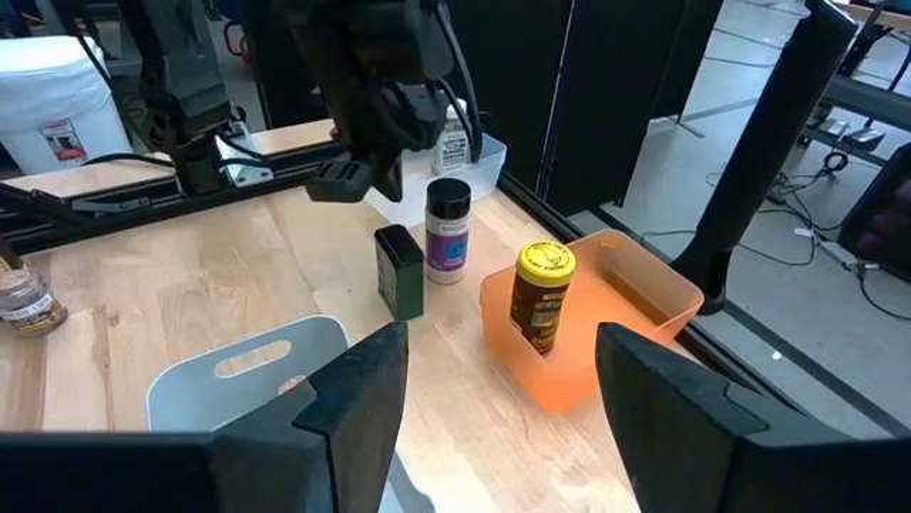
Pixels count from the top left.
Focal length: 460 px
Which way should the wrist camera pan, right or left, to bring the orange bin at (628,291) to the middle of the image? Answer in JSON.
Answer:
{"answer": "right"}
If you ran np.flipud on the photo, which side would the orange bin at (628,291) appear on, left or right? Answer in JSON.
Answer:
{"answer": "right"}
